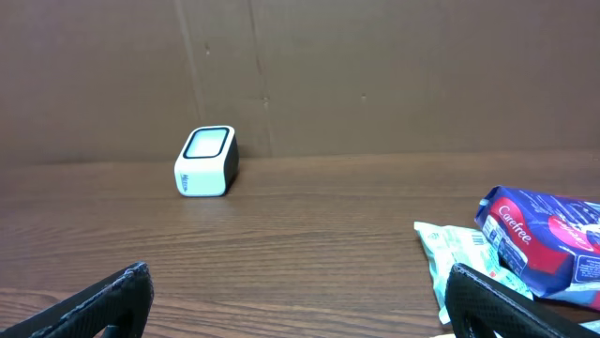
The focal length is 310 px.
Looking at the image, how far left or right of the fingertips is the purple pack located at (543, 238)?
(A) left: 205 millimeters
(B) right: 205 millimeters
Answer:
B
Must the jaws be moved left so they line up with the pale green packet located at (460, 249)?
(A) Yes
(B) No
Answer:
B
What's the approach distance from the fingertips to the pale green packet located at (460, 249)?
(A) 99 millimeters
(B) 182 millimeters
(C) 54 millimeters
Answer:
B
